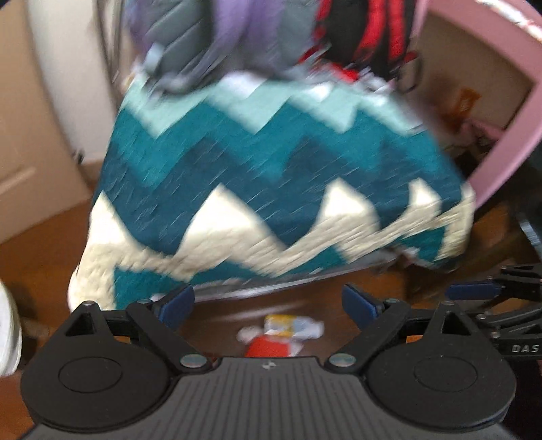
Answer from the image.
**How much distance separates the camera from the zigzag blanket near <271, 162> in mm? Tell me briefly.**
Roughly 320 mm from the viewpoint.

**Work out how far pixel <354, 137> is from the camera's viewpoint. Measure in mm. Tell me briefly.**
Looks like 378 mm.

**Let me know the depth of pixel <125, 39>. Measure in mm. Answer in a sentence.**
It's about 365 mm away.

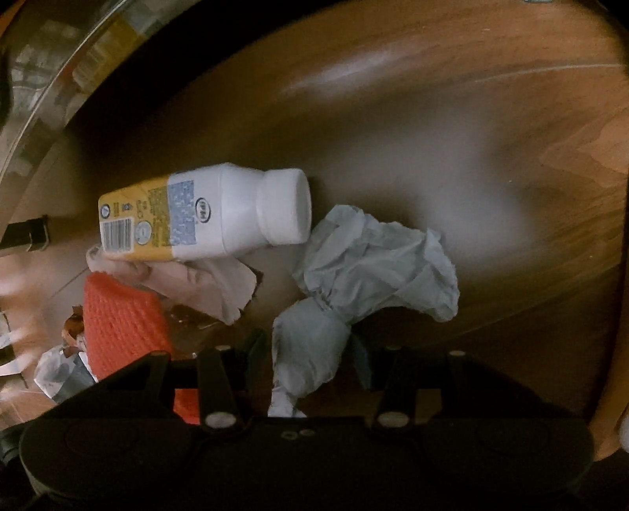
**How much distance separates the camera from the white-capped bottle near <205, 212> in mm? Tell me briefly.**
Roughly 140 mm from the viewpoint.

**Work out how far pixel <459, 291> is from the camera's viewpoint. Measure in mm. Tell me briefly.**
Looks like 160 mm.

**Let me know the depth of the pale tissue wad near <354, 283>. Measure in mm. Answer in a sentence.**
It's about 128 mm away.

